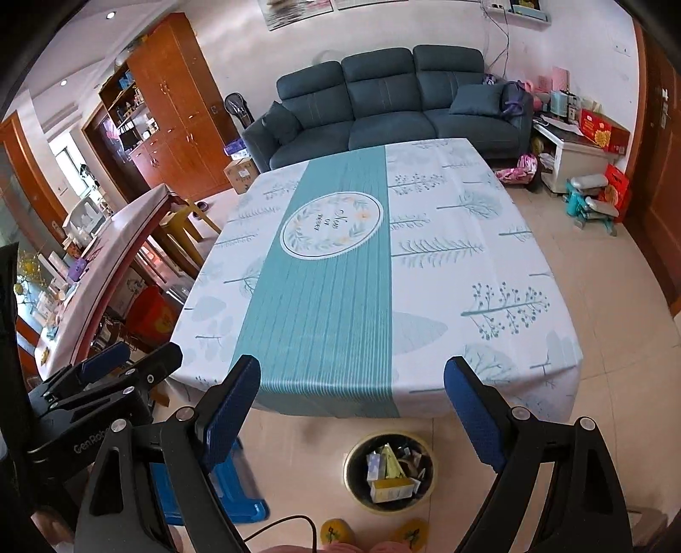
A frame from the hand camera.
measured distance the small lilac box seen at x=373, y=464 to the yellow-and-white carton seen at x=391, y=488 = 11.7 centimeters
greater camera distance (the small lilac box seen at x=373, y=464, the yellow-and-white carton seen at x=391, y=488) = the small lilac box
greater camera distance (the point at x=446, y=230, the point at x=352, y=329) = the point at x=446, y=230
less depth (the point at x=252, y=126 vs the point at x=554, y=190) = the point at x=554, y=190
